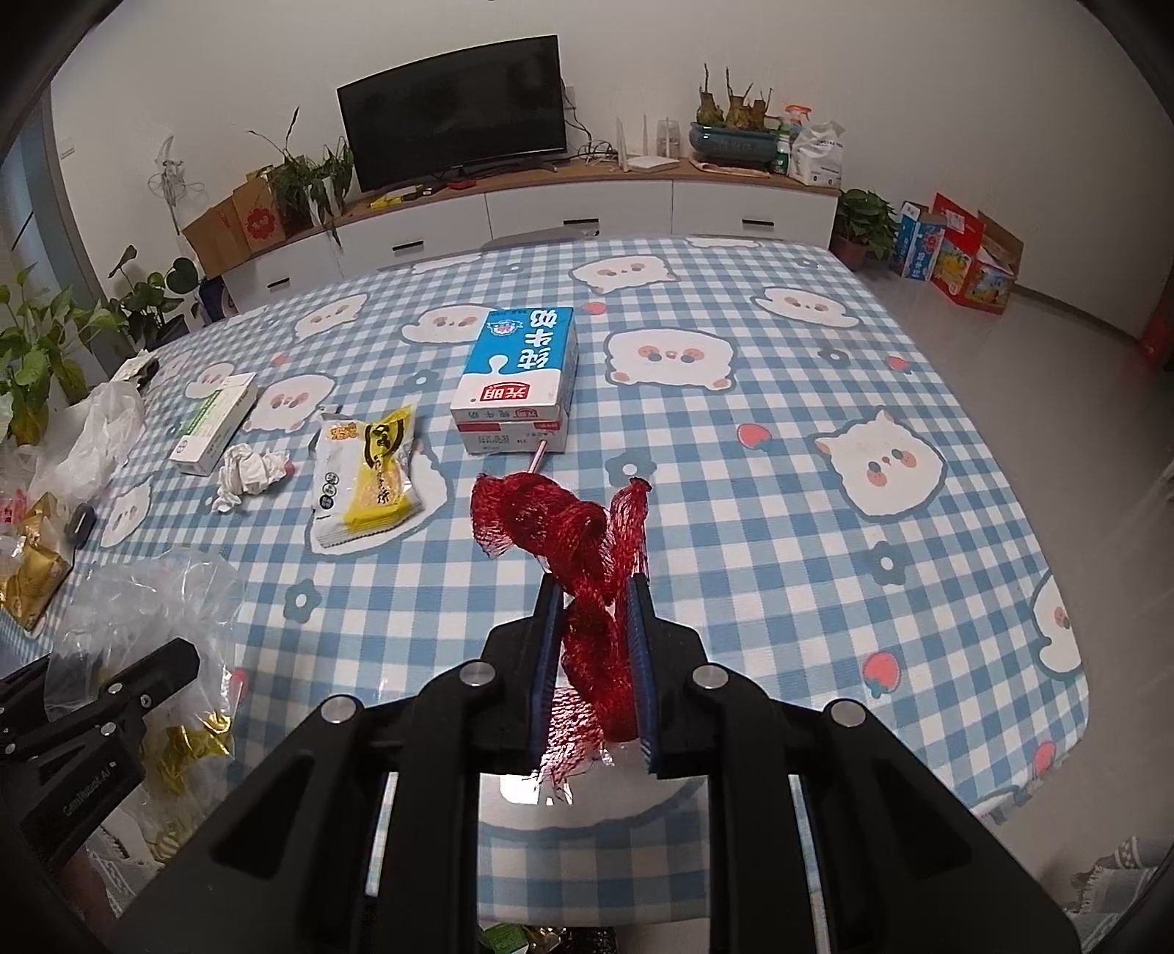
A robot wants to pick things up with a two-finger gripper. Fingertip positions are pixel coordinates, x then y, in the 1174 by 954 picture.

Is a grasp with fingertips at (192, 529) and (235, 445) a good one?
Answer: No

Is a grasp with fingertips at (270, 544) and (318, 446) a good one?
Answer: No

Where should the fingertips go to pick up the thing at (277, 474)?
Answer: [[226, 533], [271, 443]]

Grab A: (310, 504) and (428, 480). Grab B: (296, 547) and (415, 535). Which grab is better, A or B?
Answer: A

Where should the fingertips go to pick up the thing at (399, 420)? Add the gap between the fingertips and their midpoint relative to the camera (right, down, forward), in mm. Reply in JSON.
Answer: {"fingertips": [[310, 509], [423, 466]], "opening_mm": 87, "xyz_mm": [-153, 7, 267]}

